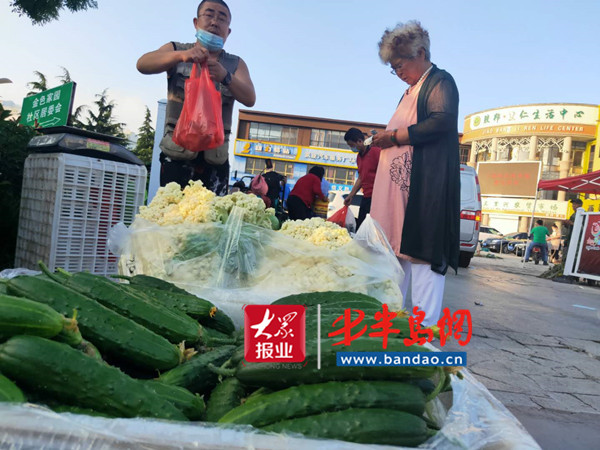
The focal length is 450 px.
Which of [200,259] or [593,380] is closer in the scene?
[200,259]

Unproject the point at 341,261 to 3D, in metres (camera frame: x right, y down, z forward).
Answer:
(0.23, 0.20, 2.49)

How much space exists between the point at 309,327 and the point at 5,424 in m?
0.70

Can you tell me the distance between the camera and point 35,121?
26.3ft

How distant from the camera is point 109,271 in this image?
378 cm

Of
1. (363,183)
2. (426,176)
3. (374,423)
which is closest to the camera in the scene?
(374,423)

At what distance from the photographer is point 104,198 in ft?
11.9

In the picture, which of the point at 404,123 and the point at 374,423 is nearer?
the point at 374,423

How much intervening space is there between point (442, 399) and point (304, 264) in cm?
124

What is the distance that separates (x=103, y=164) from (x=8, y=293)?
2432 millimetres

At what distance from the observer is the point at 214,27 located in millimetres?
3242

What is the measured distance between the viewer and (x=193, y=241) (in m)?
2.56

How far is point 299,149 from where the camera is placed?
47594 mm

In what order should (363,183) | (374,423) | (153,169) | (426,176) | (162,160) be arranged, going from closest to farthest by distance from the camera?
(374,423) → (426,176) → (162,160) → (363,183) → (153,169)

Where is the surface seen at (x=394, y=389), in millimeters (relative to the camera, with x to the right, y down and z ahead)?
(224, 390, 1075)

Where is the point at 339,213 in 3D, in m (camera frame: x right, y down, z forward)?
(0.41, -0.12, 4.66)

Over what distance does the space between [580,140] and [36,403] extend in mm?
52638

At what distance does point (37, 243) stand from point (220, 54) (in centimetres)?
204

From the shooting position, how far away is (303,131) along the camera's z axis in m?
50.3

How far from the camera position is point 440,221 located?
9.98ft

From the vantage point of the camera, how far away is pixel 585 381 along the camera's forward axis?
140 inches

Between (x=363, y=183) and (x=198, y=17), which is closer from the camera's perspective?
(x=198, y=17)
